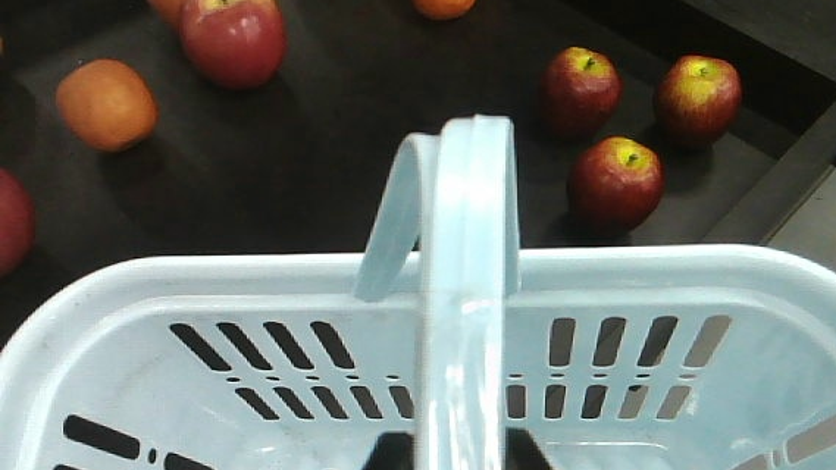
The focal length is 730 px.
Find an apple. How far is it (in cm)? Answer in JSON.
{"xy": [232, 35], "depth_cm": 64.7}
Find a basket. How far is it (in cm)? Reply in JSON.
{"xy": [729, 406], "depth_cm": 27.6}
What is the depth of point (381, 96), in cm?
71.6
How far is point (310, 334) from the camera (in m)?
0.259
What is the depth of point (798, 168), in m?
0.595
